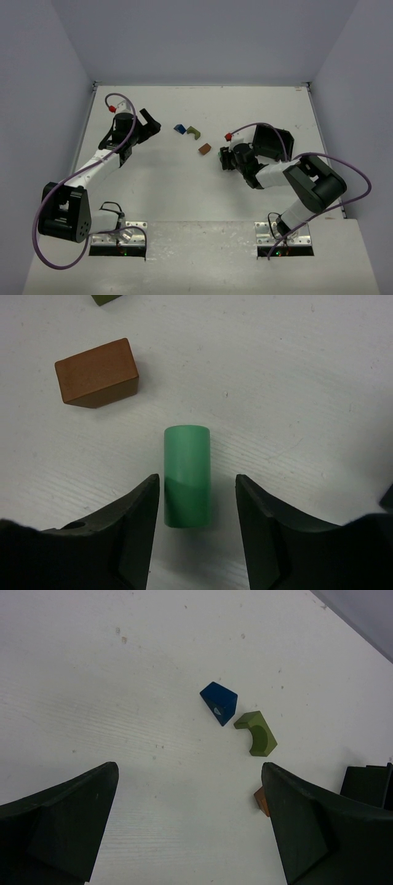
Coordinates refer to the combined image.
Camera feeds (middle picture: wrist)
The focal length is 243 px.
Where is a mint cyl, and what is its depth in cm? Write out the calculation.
Pixel: (187, 476)
Endpoints: (187, 424), (187, 527)
Span in the image = 527 - 424 = 103 px
Actual span ≈ 5.8 cm
Distance = focal length * actual span / span in the image = 243 * 5.8 / 103 = 13.7 cm
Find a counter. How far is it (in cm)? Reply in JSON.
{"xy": [294, 387], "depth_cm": 16.8}
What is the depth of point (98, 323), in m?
0.19
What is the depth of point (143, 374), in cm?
17.7
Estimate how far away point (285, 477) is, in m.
0.16
